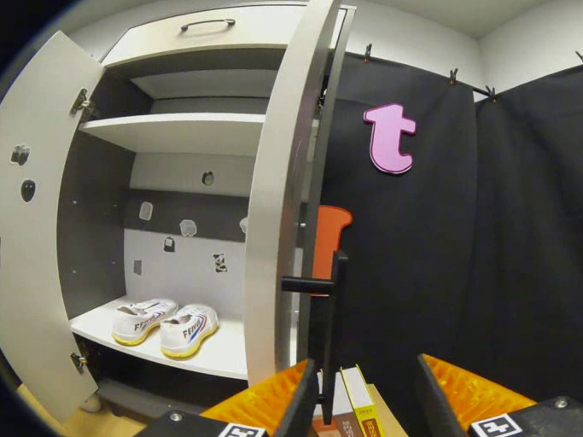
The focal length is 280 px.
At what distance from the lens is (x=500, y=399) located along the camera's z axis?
0.063 m

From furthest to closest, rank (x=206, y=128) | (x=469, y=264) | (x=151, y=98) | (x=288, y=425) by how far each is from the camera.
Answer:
(x=469, y=264)
(x=151, y=98)
(x=206, y=128)
(x=288, y=425)

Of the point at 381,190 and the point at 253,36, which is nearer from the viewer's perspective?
the point at 253,36

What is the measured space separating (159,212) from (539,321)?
1115 millimetres

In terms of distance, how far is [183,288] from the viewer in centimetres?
67.6

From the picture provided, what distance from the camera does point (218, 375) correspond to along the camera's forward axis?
0.382 metres

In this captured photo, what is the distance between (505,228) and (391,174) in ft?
1.469

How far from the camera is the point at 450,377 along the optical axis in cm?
9.3

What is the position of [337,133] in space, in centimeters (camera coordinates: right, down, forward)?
(14.0, -31.9, 85.0)

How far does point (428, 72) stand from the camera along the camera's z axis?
878mm

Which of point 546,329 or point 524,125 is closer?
point 546,329

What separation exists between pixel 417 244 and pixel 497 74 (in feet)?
4.834

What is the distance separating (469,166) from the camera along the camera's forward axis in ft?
2.701

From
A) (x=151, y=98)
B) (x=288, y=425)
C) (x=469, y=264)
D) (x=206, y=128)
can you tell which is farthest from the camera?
(x=469, y=264)

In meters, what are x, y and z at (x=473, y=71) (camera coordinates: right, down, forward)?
(1.117, -1.168, 1.265)

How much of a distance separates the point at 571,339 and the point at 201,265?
101.1 centimetres

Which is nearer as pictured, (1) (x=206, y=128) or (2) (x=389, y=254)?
(1) (x=206, y=128)

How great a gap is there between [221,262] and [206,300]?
12.5 cm

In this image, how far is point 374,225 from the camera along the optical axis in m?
0.824

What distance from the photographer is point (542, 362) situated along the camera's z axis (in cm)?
40.2

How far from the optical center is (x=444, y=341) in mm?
772

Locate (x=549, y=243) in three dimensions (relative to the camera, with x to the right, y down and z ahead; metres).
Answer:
(0.716, 0.073, 0.508)

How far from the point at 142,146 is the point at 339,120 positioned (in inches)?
24.32
